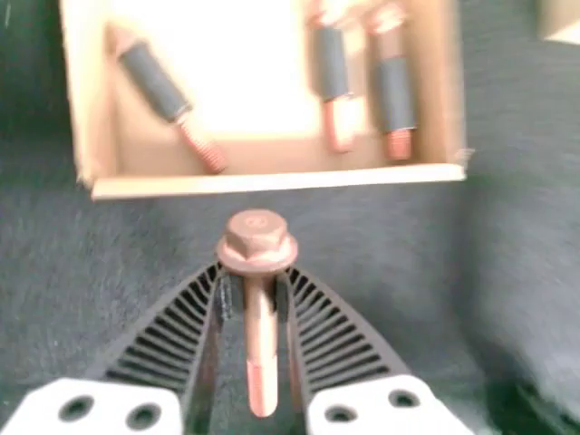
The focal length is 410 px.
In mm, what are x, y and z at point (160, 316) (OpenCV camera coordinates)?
(-28, 24, 96)

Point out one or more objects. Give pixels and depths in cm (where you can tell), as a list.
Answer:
- cardboard box (271, 180)
- copper bolt (258, 245): 10.9 cm

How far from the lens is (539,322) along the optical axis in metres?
0.220

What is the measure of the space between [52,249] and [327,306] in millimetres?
141

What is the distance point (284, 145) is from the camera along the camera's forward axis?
200 mm

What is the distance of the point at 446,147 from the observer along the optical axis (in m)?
0.187

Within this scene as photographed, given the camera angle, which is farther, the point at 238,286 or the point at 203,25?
the point at 203,25

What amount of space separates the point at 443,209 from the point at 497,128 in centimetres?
4.9

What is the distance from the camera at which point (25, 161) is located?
0.596ft

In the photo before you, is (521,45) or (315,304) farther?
(521,45)

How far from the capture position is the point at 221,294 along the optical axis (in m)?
0.115

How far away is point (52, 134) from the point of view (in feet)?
0.599

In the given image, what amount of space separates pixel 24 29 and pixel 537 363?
0.300 m

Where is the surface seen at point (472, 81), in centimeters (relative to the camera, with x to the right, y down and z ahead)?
(9.4, -6.5, 20.5)

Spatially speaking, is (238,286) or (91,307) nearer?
(238,286)

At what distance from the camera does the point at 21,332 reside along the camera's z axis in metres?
0.187

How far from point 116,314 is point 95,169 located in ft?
0.237

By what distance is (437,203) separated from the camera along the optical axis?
0.207 meters
